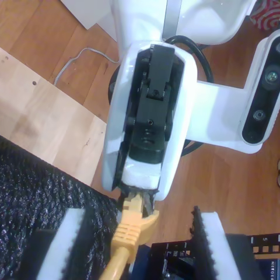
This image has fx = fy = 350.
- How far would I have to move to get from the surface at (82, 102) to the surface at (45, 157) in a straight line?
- Around 4.0ft, point to point.
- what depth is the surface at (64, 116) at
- It's about 2.3ft away.
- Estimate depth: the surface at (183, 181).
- Approximately 7.1ft.
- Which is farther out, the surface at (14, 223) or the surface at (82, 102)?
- Probably the surface at (82, 102).
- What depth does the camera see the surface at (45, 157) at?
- Depth: 2.1ft.
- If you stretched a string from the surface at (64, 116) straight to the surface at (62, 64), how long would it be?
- 3.9ft
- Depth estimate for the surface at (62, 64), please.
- That's 6.0ft.
